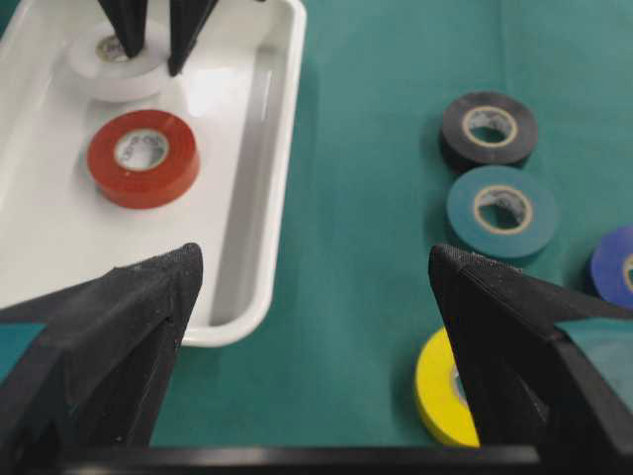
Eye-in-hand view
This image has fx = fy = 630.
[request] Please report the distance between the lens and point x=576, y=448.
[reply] 3.6 inches
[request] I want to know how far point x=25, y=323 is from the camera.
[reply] 4.0 inches
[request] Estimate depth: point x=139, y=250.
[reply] 16.1 inches
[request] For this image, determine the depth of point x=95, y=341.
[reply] 3.9 inches
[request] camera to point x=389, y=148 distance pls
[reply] 17.7 inches
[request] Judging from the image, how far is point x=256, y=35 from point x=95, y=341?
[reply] 17.1 inches
